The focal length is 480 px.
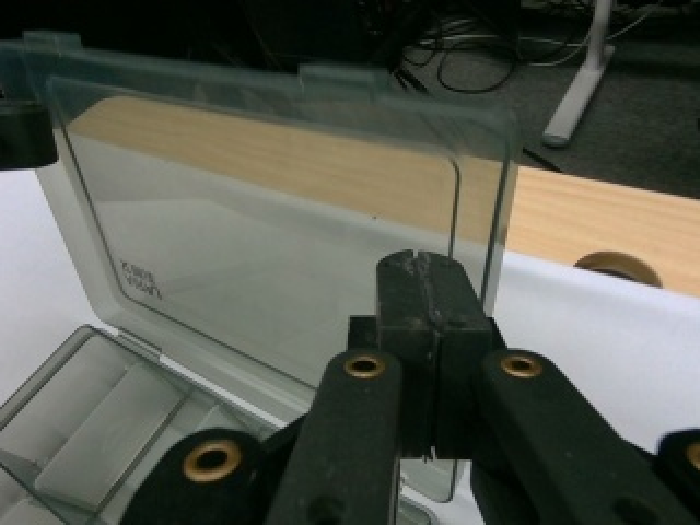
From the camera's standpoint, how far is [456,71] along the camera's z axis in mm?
1594

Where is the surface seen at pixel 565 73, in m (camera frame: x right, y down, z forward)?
(0.684, -0.600, 1.465)

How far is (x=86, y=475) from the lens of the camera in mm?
212

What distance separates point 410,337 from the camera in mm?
78

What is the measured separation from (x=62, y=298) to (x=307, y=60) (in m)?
1.326

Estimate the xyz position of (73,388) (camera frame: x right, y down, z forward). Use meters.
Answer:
(-0.138, 0.063, 0.244)

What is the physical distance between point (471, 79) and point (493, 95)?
11.7cm

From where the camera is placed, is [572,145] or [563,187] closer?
[563,187]

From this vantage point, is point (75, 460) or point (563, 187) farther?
point (563, 187)

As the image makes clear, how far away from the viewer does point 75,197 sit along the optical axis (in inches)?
8.99

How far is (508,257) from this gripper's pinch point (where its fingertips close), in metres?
0.172

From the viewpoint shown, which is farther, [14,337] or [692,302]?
[14,337]

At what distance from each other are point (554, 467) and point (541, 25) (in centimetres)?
195.9

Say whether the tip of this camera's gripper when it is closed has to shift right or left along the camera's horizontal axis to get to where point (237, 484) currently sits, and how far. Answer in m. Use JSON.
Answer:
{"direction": "left", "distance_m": 0.027}

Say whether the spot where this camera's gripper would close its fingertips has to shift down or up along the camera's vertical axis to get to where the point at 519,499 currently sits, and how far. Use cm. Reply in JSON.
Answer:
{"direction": "down", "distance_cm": 2.4}

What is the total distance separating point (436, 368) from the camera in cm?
8.0

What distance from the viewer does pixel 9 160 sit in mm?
195

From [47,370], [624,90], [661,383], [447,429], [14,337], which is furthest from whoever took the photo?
[624,90]

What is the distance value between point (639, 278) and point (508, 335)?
0.097 metres

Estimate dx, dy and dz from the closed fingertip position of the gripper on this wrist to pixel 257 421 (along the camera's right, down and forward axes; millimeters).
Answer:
(-54, 59, 92)

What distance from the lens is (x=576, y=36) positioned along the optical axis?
5.188ft

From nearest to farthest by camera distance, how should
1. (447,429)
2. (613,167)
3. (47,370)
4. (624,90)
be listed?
1. (447,429)
2. (47,370)
3. (613,167)
4. (624,90)

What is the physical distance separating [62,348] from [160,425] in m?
0.061

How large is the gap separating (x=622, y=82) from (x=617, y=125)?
0.220 meters

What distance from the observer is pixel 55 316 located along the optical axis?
0.314 metres

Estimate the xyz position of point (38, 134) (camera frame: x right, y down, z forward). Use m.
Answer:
(-0.126, -0.052, 0.199)

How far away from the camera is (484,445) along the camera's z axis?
0.075 meters
